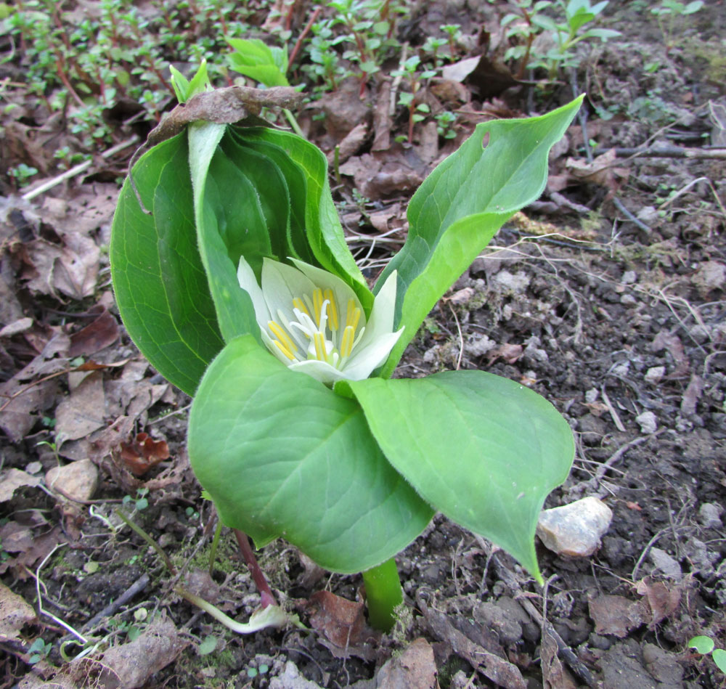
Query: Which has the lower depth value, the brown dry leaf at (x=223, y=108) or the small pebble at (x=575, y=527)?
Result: the brown dry leaf
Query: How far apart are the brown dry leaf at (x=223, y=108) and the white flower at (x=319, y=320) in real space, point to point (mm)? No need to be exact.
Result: approx. 90 mm
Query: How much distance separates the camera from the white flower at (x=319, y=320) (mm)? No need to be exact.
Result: approx. 312 mm
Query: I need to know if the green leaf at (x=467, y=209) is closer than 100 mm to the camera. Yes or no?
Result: no
